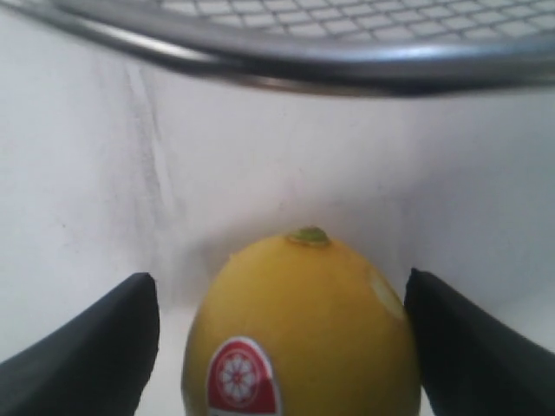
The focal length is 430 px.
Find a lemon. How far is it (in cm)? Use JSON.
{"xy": [301, 328], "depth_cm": 8.2}
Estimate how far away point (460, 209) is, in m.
0.129
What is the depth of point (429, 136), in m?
0.123
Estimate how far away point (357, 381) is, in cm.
8.0
